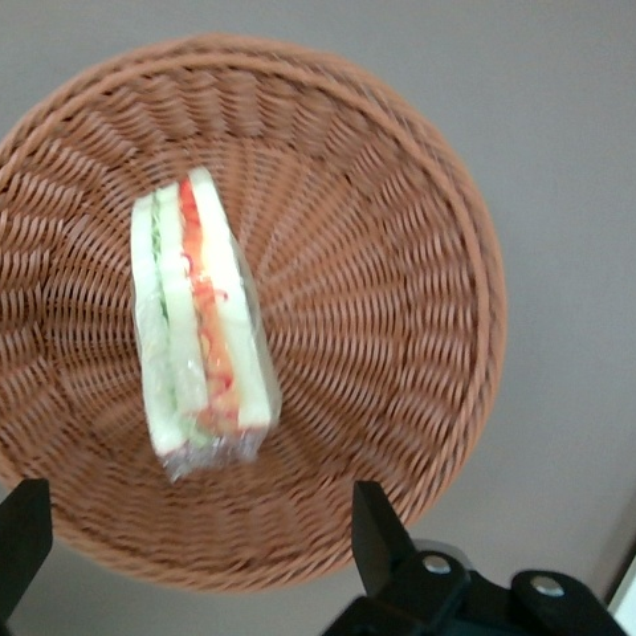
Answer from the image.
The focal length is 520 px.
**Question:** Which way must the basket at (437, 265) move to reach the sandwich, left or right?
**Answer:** left

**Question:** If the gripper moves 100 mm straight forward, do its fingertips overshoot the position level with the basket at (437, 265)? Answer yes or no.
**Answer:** No

